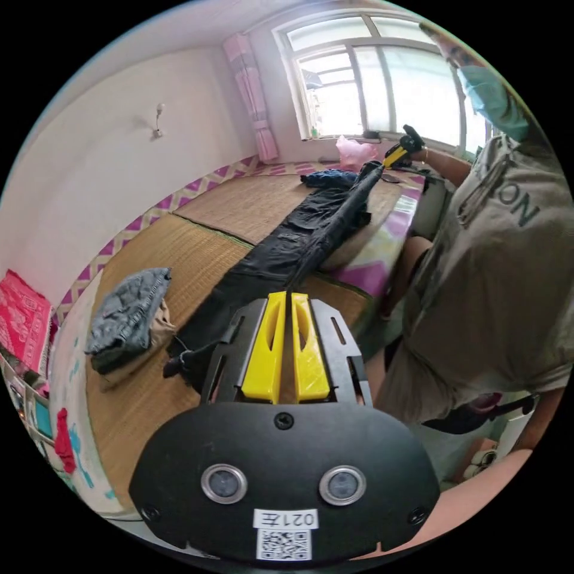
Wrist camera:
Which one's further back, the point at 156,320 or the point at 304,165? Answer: the point at 304,165
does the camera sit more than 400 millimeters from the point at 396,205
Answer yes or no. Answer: yes
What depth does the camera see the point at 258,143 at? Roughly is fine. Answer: about 2519 millimeters
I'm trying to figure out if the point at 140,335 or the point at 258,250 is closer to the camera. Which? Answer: the point at 140,335
